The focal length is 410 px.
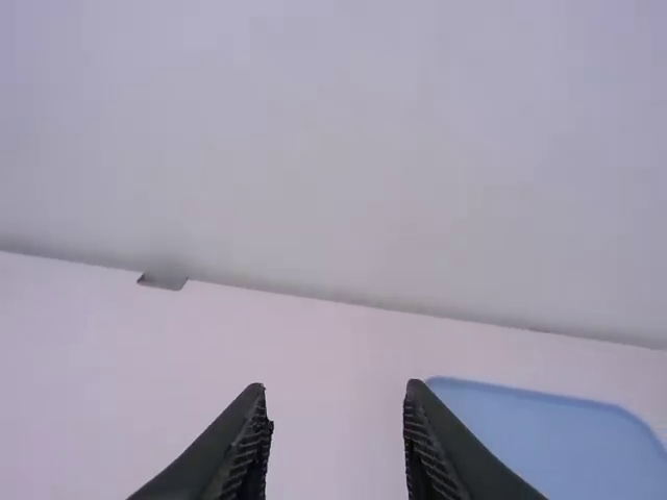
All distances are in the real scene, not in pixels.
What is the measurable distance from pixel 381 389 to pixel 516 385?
17.7 cm

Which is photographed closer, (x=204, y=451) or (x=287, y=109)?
(x=204, y=451)

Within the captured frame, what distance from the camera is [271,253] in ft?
1.99

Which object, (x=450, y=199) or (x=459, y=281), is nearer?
(x=450, y=199)

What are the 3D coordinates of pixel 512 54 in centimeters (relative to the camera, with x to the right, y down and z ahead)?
(20.1, -22.7, 45.8)

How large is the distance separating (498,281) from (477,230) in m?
0.09

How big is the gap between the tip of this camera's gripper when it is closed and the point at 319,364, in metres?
0.41

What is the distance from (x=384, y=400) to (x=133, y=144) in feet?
1.50

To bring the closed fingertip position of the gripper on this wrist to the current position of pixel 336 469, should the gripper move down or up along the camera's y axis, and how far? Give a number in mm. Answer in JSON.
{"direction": "down", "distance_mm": 165}

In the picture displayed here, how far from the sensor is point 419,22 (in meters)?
0.45

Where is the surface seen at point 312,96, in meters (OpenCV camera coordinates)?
(-0.028, -0.193, 0.497)

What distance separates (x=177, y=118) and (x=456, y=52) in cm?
35.0

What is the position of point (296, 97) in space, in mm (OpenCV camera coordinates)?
(-47, -193, 499)

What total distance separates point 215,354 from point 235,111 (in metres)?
0.30

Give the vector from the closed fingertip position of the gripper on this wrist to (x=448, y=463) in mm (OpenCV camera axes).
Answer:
(16, -4, -34)

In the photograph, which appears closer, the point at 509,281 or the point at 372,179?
the point at 372,179

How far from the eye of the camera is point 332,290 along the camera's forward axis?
63.0 centimetres

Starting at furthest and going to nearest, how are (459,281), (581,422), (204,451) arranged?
(459,281) → (581,422) → (204,451)

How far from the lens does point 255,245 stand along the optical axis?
0.60m

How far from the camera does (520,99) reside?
48.0cm

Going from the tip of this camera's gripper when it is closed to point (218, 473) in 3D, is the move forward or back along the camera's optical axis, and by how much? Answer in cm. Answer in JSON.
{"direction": "back", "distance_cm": 3.6}

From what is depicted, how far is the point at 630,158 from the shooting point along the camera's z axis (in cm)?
50.3

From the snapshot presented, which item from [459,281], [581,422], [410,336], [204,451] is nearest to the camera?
[204,451]

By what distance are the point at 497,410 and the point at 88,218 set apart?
613 millimetres

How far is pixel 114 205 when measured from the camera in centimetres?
58.7

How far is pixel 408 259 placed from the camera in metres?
0.59

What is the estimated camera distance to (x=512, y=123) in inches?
19.45
